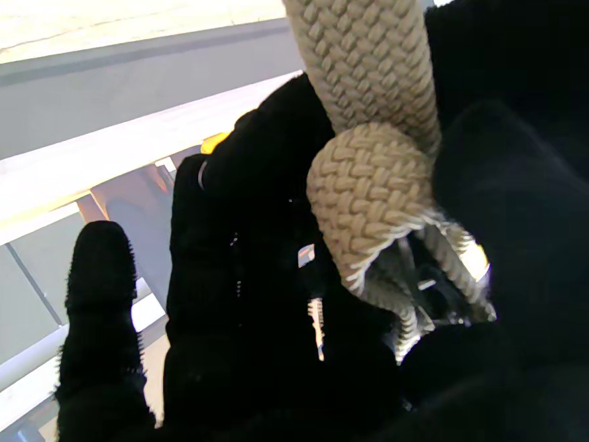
What's the z-distance of the belt seen at <372, 117> from the camera, in centimetres? Answer: 9.7 centimetres
What's the z-distance of point <4, 407> from the camera, in centimetres? Answer: 27.0 centimetres
Point <400, 295> is how far from the camera, in centimetres? Answer: 10.0 centimetres
Compute the depth of point <158, 307> in camera coordinates. (Unit: centimetres) Answer: 36.1 centimetres
